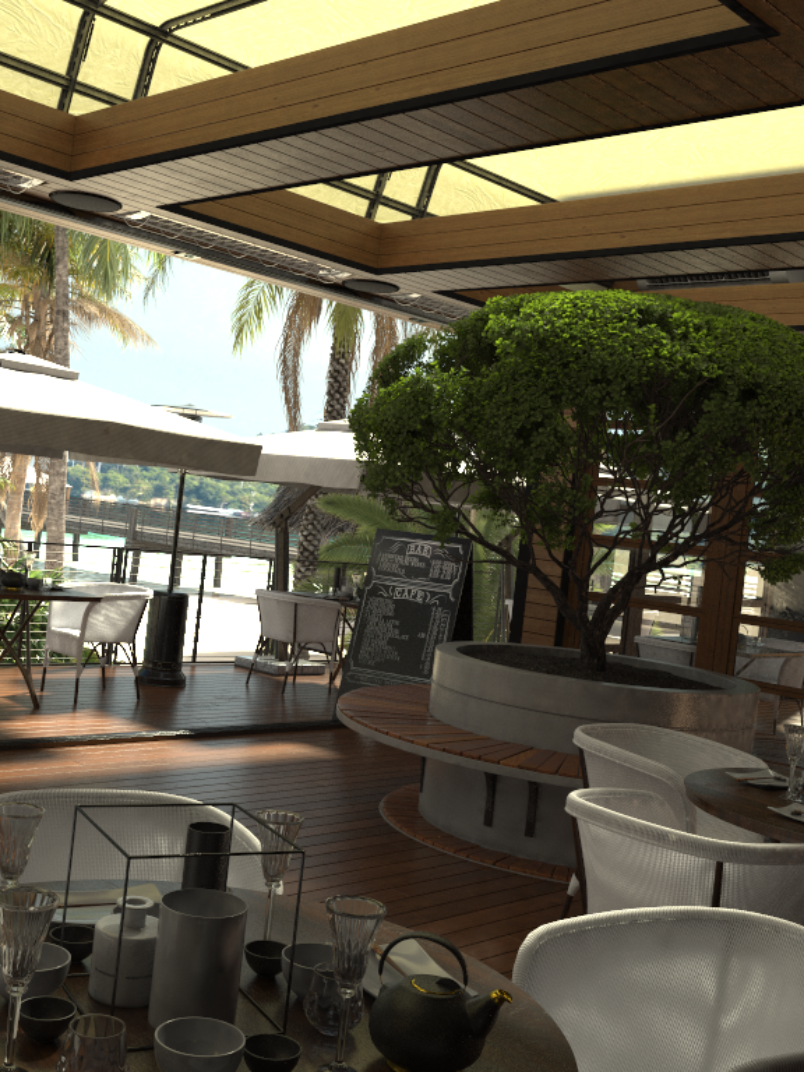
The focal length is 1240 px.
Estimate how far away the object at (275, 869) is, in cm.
206.6
